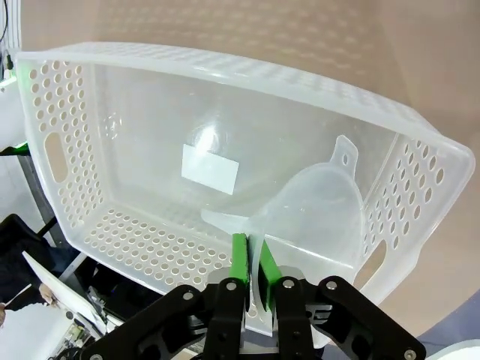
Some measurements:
<question>The white label seen at (x=211, y=167) and the white perforated basket seen at (x=61, y=135): distance?
[A] 8.3 inches
[B] 5.4 inches</question>
<answer>B</answer>
<question>From the image, estimate how long the white label seen at (x=211, y=167) really is.
[A] 3.3 inches
[B] 5.5 inches
[C] 1.2 inches
[D] 2.0 inches</question>
<answer>D</answer>
